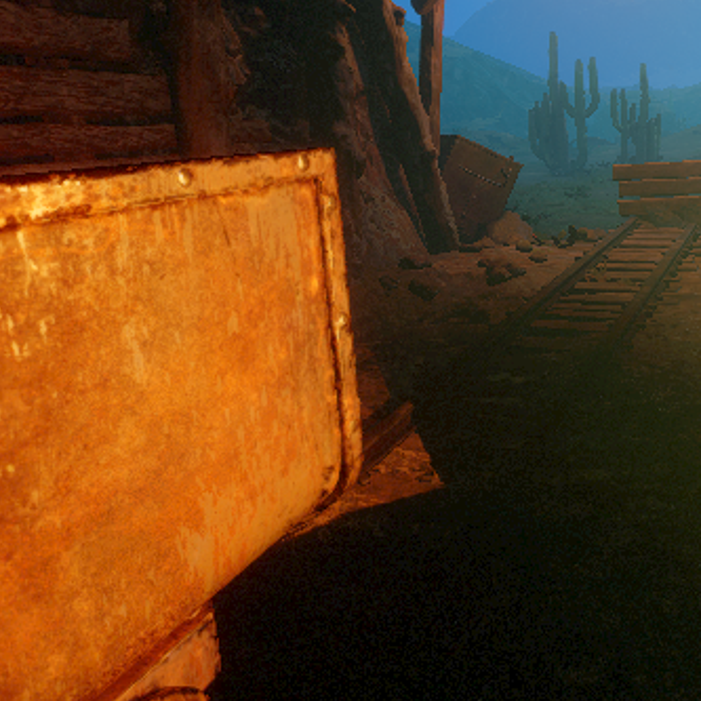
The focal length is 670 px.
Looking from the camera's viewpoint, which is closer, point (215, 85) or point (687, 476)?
point (687, 476)

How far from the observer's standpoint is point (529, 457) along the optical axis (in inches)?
113

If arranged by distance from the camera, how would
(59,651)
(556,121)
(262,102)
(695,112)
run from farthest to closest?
(695,112)
(556,121)
(262,102)
(59,651)

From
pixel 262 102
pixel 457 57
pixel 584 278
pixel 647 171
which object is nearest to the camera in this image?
pixel 262 102

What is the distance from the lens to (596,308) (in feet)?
16.7

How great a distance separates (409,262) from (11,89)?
13.1 ft

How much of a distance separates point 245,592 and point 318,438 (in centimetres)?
126

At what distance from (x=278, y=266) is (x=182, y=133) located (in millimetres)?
3177

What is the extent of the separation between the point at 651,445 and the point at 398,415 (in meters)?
1.13

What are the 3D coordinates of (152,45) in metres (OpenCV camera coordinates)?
(-1.36, -2.11, 4.37)

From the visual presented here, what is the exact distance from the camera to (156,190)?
36.3 inches

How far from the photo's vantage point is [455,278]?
251 inches

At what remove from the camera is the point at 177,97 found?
3.89 metres

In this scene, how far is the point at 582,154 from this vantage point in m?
26.1

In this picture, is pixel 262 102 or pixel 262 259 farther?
pixel 262 102

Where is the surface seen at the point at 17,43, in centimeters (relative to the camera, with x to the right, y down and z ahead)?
(-166, -154, 316)

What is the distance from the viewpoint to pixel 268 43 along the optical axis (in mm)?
5323

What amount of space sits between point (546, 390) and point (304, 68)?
364 cm

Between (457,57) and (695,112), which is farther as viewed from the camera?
(695,112)

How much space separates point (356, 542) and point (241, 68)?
397cm

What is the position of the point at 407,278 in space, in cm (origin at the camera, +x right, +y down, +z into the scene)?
(53, -70, 626)

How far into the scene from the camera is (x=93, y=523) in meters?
0.93

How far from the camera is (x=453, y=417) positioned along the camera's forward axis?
3526 millimetres
